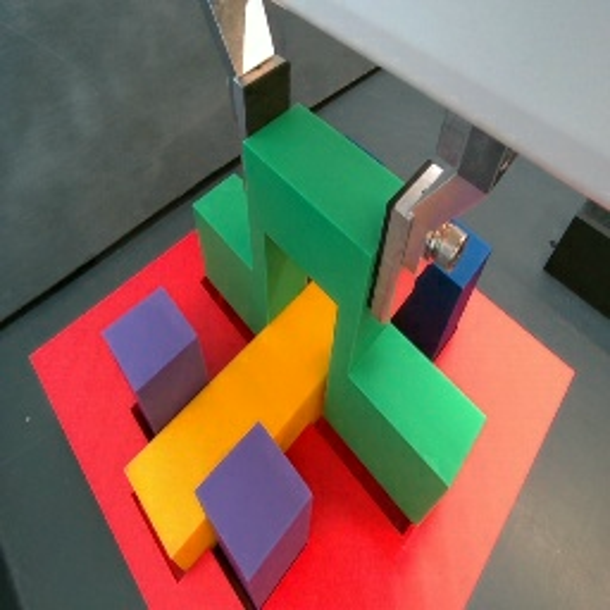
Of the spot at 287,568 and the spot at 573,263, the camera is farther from the spot at 573,263.
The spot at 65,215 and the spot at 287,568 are 0.276 m apart.
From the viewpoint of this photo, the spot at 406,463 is 0.161 m away.
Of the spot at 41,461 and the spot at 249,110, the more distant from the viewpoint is the spot at 41,461.
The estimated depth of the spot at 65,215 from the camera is 0.307 m.
